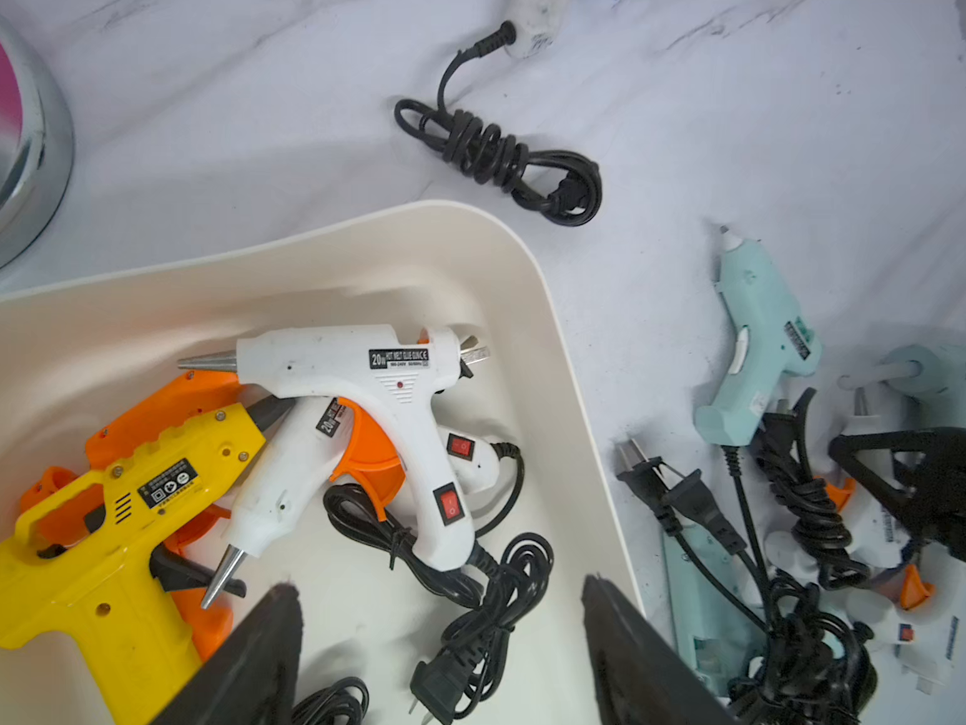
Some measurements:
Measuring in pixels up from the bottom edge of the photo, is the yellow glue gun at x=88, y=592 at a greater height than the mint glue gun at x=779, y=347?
No.
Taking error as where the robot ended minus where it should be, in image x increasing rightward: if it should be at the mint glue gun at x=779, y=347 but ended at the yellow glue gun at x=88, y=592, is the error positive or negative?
Negative.
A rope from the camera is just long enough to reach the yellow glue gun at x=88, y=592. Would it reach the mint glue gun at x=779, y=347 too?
No.
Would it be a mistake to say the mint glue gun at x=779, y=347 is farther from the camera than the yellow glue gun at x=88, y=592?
No.
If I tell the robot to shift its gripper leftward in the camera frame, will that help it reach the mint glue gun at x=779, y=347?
No.
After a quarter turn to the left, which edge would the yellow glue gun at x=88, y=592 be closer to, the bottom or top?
Bottom.
